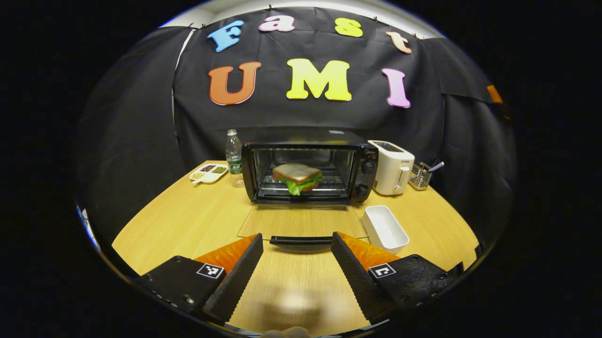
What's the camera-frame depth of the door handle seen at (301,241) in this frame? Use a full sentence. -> In camera coordinates, the door handle seen at (301,241) has a depth of 25.5 centimeters.
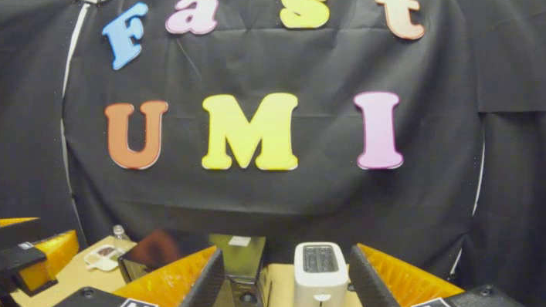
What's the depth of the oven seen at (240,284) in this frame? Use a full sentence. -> In camera coordinates, the oven seen at (240,284) has a depth of 43.1 centimeters.
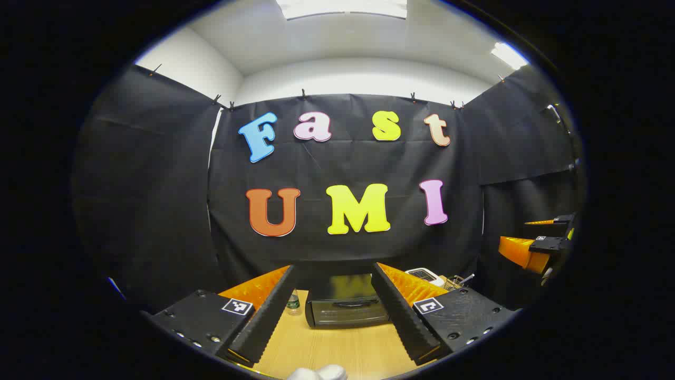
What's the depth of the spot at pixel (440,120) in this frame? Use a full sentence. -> In camera coordinates, the spot at pixel (440,120) has a depth of 84.0 centimeters.
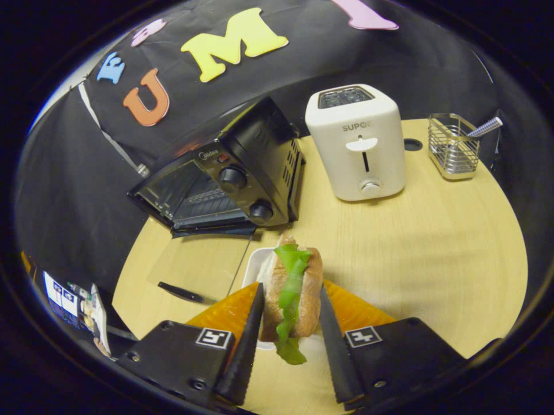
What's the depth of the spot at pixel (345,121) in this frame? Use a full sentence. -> In camera coordinates, the spot at pixel (345,121) has a depth of 18.9 centimeters.
